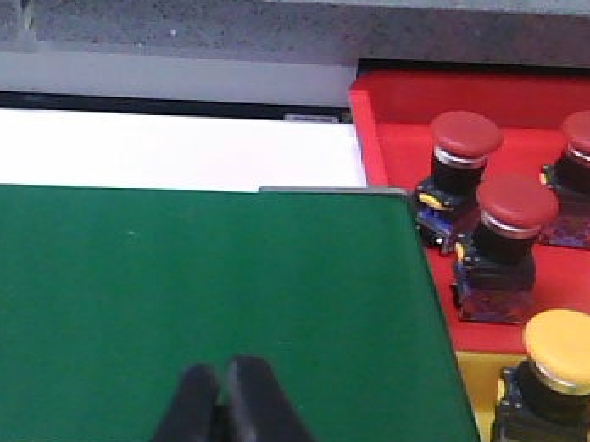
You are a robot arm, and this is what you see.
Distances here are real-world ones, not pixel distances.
Length of the straight line joining the spot at column 94, row 246 and the spot at column 33, row 319? Round it.
Roughly 0.05 metres
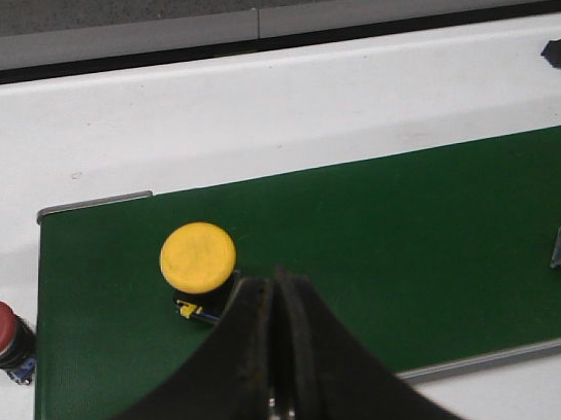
Length of the straight line joining the spot at column 160, row 137 and the spot at column 166, row 248? Round it.
Roughly 0.20 metres
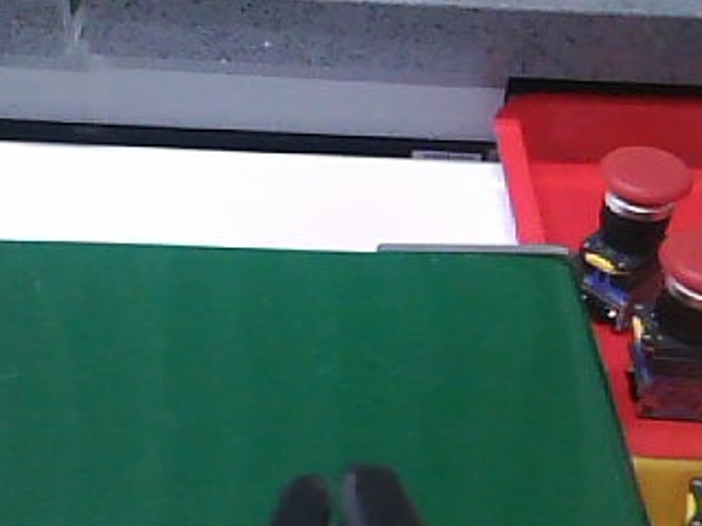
Length of the straight line joining the spot at column 27, row 51 and the spot at column 180, row 147? Round it.
Roughly 0.10 metres
